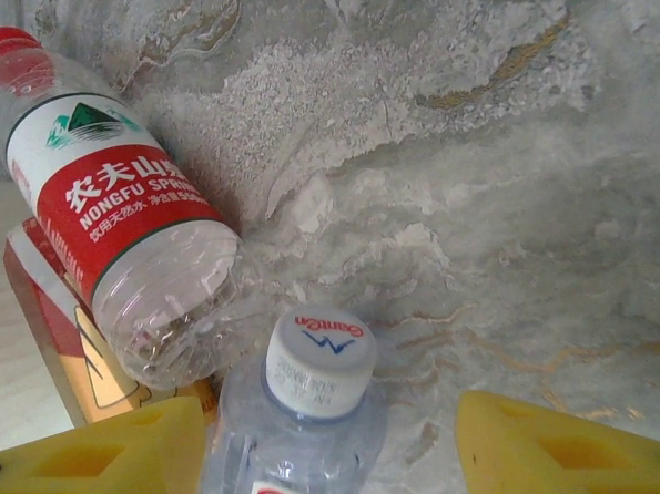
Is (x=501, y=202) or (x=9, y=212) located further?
(x=9, y=212)

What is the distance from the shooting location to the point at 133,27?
0.21 m

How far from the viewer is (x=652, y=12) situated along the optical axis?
0.08 metres

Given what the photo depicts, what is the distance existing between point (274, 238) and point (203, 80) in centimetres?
7.5

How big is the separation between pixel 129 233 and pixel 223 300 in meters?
0.04

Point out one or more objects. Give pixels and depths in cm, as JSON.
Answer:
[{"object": "Ganten bottle", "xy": [318, 368], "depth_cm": 11.6}, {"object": "Nongfu Spring bottle", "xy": [124, 218], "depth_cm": 15.5}]

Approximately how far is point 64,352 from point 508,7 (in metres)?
0.23

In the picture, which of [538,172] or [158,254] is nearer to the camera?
[538,172]

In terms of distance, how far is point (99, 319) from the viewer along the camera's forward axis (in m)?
0.16

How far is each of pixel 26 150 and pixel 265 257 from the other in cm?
10.9

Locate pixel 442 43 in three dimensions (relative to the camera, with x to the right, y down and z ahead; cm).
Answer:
(2.9, -5.3, 11.3)

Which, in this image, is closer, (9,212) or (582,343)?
(582,343)

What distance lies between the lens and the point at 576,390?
0.359ft

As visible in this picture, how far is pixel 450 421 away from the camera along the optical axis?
0.14m

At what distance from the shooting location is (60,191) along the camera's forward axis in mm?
165

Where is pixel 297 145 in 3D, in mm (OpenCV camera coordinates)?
(-12, -36, 156)

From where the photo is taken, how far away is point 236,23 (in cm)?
16.3

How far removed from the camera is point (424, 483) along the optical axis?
0.499 ft
